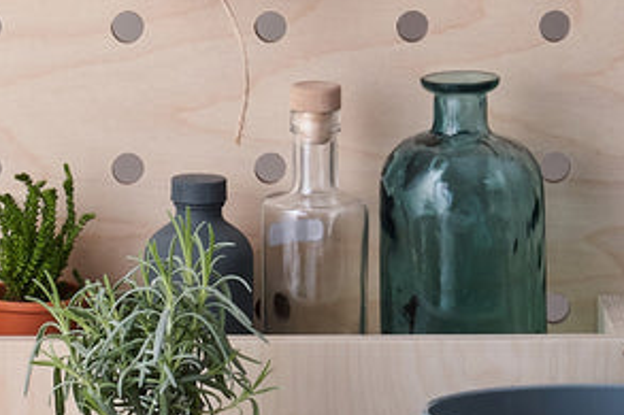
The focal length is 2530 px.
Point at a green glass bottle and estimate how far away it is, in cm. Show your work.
Position in the image: (463, 222)
Edges: (458, 71), (465, 333)
Apparent size = sqrt((465 - 458)^2 + (333 - 71)^2) = 262 px
Real size ≈ 15.1 cm
Distance = focal length * real size / apparent size = 2530 * 15.1 / 262 = 145.8 cm
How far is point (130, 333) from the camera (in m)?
1.34
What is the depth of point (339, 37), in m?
1.51
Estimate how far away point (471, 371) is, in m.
1.43
